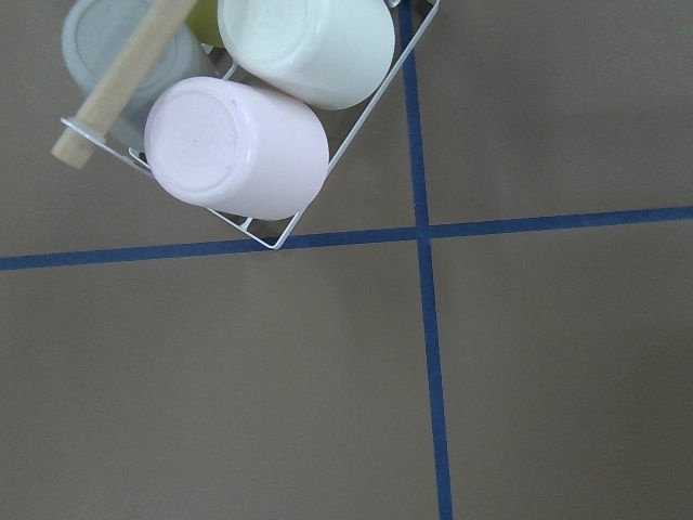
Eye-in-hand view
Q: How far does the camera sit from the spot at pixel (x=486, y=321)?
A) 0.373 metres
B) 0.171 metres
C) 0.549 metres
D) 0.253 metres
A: A) 0.373 metres
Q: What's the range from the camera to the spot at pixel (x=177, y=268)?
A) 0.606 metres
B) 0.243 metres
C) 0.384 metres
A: C) 0.384 metres
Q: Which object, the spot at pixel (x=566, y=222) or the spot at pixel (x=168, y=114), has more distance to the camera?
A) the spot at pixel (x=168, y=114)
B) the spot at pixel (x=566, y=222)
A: B) the spot at pixel (x=566, y=222)
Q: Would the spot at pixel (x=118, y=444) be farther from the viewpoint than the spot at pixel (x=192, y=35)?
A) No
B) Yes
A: B) Yes
